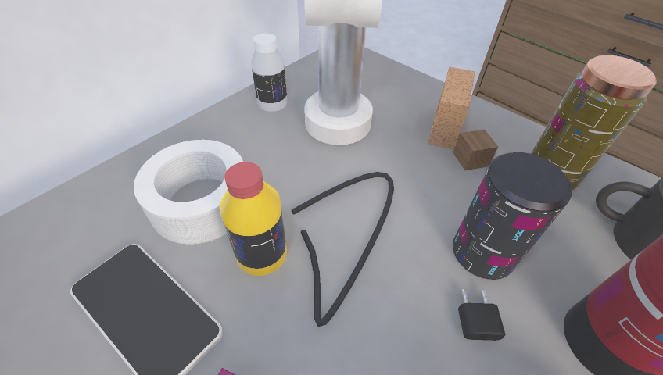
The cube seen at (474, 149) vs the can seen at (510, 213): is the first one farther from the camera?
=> yes
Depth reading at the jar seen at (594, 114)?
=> approximately 0.367 m
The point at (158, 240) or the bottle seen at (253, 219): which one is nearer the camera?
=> the bottle seen at (253, 219)
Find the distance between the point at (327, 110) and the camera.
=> approximately 0.485 m
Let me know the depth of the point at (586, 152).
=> approximately 0.398 m
